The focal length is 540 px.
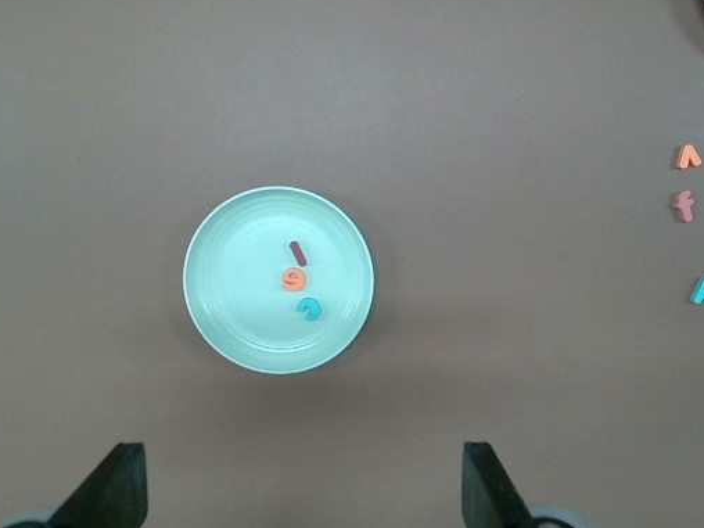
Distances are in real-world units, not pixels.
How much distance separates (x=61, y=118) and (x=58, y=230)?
4.65 inches

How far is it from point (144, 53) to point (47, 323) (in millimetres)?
308

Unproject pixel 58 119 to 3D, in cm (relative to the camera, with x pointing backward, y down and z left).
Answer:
(-54.7, -15.1, 30.6)

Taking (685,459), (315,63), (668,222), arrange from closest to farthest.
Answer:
(315,63)
(668,222)
(685,459)

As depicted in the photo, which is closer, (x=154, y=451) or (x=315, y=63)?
(x=315, y=63)

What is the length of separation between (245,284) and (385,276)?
0.150 m

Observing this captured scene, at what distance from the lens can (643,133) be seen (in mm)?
571

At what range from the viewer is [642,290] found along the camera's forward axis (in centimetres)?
59.4

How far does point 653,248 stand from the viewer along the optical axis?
1.929ft

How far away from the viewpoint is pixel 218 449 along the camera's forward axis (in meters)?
0.603

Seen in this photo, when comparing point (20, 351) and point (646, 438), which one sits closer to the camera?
point (20, 351)

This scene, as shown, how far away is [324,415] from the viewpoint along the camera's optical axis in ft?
1.972

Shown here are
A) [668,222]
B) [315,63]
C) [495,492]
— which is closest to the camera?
[495,492]

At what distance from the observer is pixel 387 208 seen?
1.878 ft

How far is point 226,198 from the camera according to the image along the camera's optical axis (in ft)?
1.854

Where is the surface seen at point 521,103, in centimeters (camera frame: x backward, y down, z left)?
(-56.1, -16.9, -17.8)

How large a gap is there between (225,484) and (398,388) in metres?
0.225

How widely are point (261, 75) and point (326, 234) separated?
0.178 m

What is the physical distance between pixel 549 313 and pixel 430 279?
0.452 feet

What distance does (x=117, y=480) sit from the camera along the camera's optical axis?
13.0 cm

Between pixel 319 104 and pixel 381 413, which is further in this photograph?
pixel 381 413

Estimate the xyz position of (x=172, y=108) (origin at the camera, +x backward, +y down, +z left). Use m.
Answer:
(-0.550, -0.162, 0.187)

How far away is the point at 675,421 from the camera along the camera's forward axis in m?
0.616
